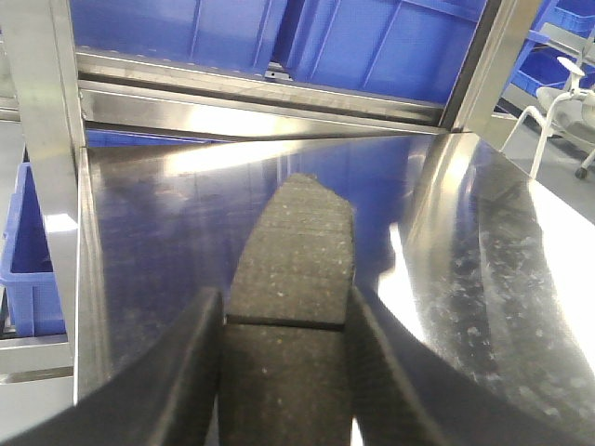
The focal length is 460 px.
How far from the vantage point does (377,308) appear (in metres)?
0.10

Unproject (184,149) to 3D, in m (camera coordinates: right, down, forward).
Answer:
(-0.132, -0.070, 0.598)

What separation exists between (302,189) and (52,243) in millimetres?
579

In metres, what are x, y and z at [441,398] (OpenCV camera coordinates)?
(0.024, 0.030, 0.070)

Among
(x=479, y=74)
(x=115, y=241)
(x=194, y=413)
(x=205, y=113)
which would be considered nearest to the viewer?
(x=194, y=413)

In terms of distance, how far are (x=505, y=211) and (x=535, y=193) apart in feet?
0.28

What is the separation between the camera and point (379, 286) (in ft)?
1.47

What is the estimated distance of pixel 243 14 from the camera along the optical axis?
680 millimetres

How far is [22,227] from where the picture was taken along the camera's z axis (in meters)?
0.86

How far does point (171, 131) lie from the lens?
2.024ft

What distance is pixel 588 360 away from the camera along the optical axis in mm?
413

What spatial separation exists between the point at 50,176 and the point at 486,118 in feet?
2.20

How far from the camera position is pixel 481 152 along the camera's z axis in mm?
721

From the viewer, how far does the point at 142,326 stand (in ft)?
1.21

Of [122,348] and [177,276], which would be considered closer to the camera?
[122,348]

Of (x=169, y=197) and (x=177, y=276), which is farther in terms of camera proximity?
(x=169, y=197)

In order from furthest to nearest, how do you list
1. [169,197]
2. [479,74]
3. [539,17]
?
[539,17] → [479,74] → [169,197]

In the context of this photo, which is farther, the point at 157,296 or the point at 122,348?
the point at 157,296

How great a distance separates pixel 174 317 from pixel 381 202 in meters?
0.30

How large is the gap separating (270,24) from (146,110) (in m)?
0.25

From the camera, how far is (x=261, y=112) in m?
0.63

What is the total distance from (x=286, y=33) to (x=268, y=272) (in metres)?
0.68

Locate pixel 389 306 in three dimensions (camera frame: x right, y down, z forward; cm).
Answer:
(9.6, 9.6, 42.7)
